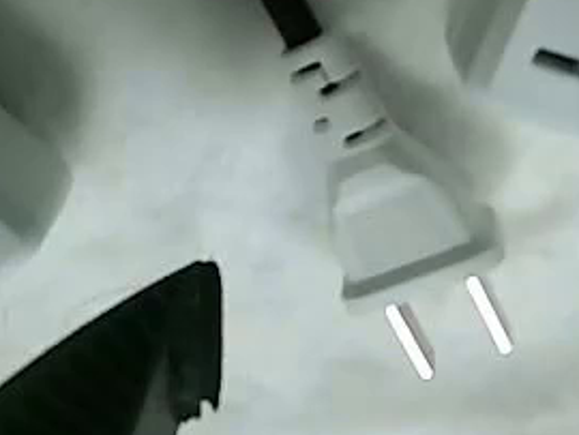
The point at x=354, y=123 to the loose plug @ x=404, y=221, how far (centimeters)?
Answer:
~1.7 centimeters
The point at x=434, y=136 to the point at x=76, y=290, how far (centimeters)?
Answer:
~6.2 centimeters
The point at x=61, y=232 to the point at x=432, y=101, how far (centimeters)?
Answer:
~6.1 centimeters
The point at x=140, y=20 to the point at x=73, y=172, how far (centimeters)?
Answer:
~2.7 centimeters
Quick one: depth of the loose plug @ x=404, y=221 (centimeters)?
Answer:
Around 14.8 centimeters.
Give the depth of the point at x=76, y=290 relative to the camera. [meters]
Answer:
Roughly 0.158 meters from the viewpoint.
